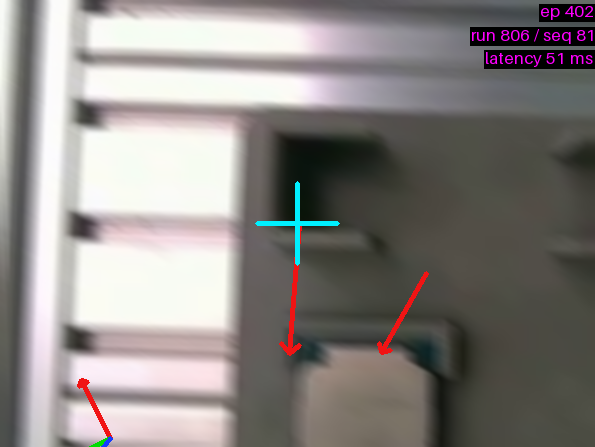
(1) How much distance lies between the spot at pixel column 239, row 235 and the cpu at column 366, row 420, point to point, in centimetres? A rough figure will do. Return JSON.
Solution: {"result_cm": 8}
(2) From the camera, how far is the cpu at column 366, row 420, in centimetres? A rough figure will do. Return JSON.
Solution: {"result_cm": 27}
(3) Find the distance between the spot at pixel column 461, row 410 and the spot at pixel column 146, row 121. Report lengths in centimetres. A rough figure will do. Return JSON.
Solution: {"result_cm": 15}
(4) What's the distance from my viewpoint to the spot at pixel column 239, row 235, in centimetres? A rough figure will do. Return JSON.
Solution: {"result_cm": 29}
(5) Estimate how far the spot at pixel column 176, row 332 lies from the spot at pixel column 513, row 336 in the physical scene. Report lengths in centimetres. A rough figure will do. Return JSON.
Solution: {"result_cm": 12}
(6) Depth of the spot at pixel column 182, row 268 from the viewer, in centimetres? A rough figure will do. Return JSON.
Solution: {"result_cm": 30}
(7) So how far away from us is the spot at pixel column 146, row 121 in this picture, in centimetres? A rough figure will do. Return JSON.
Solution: {"result_cm": 31}
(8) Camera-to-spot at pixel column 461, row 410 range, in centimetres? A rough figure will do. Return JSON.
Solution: {"result_cm": 28}
